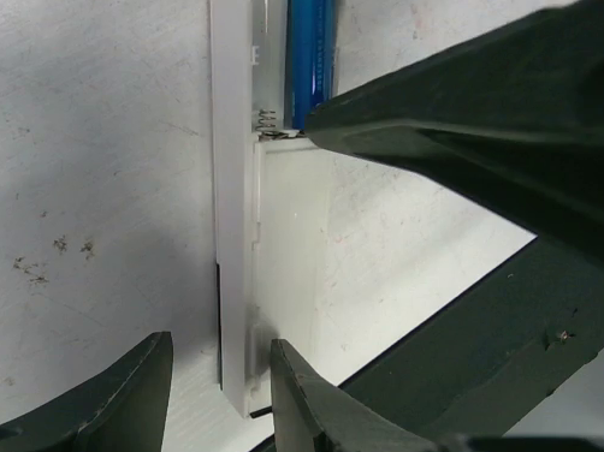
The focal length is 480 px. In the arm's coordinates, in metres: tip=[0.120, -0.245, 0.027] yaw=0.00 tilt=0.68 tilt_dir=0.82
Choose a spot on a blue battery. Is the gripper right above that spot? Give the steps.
Blue battery: pixel (315, 71)
Where the gripper would land: (197, 325)
Offset right in the image ~ 0.023 m
Offset up in the image ~ 0.080 m
Image right, in the arm's axes = (cos(yaw), sin(yaw)) = (cos(0.00), sin(0.00)) = (1.000, 0.000)
Image up, in the arm's axes = (-sin(yaw), cos(yaw)) = (0.000, 1.000)
Move = offset right * image right + offset up * image up = 0.023 * (1.000, 0.000) + 0.080 * (0.000, 1.000) = (0.023, 0.080) m
New position = tip + move = (0.120, -0.245) + (0.023, 0.080) = (0.143, -0.165) m
Length of the move = sqrt(0.023**2 + 0.080**2) = 0.083 m
Lined up (within 0.02 m)? 0.083 >= 0.02, so no
